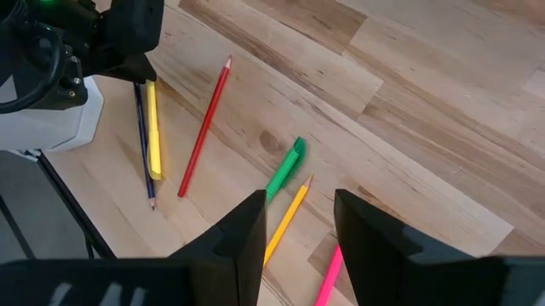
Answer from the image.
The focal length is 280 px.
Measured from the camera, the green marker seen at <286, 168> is 26.7cm away.
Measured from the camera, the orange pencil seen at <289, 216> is 26.8cm away.
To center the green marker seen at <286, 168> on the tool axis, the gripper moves 0.2cm left and 5.1cm down.
